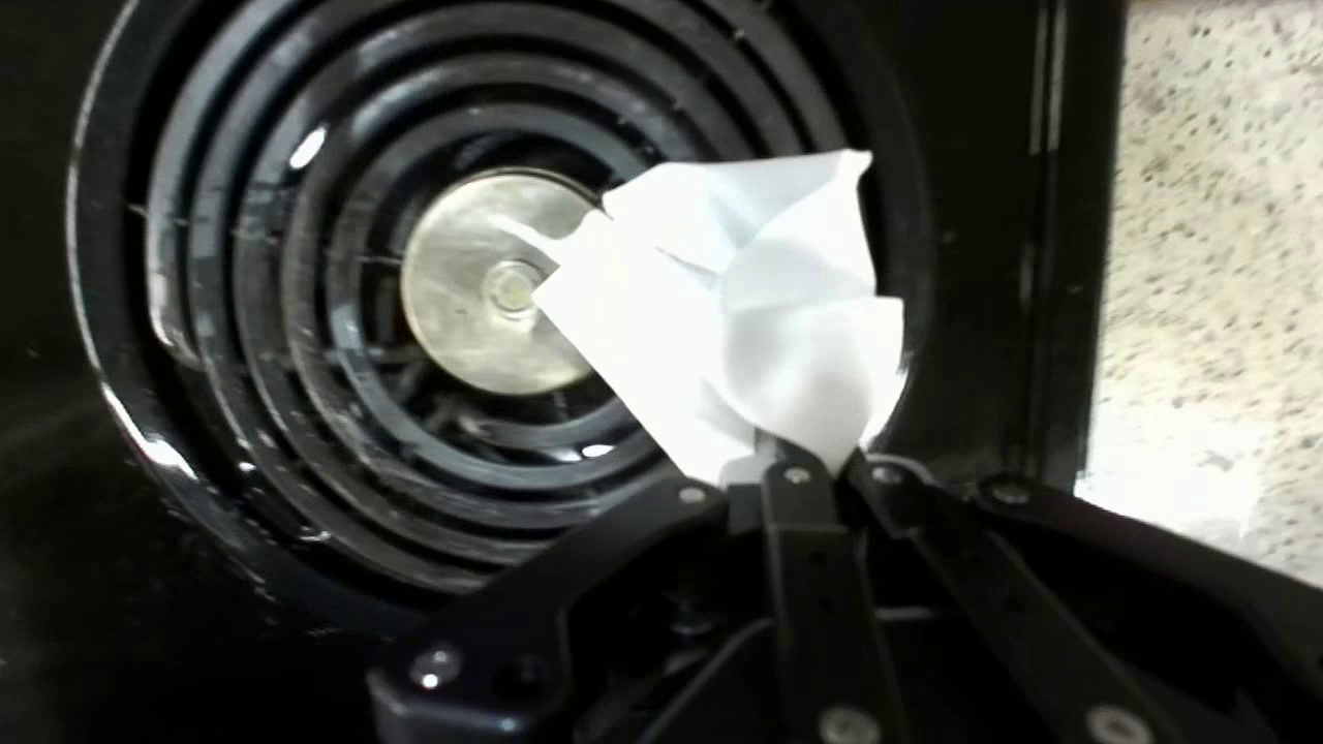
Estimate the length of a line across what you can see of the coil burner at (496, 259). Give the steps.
Real size ≈ 5.9 cm
Endpoints: (495, 393), (498, 172)
Size in the image = √((498 − 495)² + (393 − 172)²) = 221 px
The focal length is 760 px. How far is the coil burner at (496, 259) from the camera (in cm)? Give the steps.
Depth = focal length × real size ÷ size in the image = 760 × 5.9 ÷ 221 = 20.3 cm
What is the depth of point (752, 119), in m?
0.201
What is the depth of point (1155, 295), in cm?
28.5
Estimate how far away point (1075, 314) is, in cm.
22.2
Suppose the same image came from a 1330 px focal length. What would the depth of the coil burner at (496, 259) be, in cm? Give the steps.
Depth = focal length × real size ÷ size in the image = 1330 × 5.9 ÷ 221 = 35.5 cm
